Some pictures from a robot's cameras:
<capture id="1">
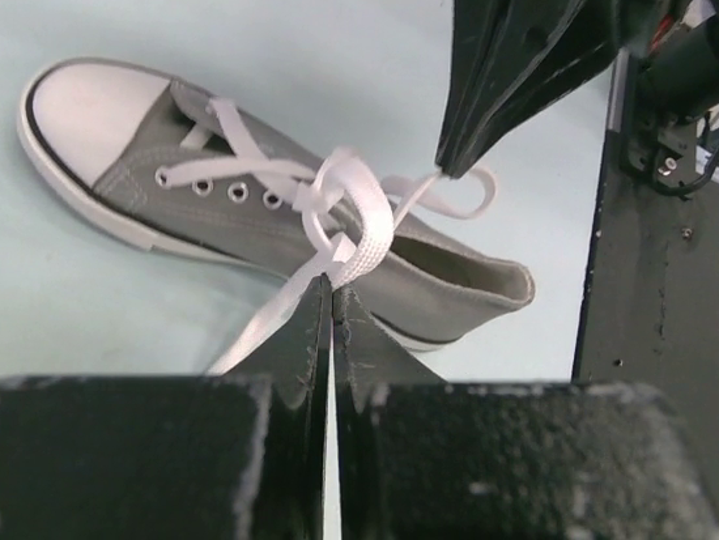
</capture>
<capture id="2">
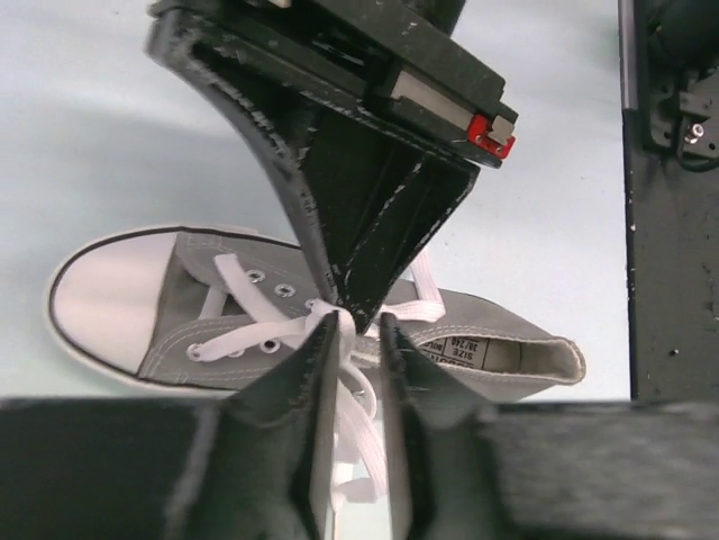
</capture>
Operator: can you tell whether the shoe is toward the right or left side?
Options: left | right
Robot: left
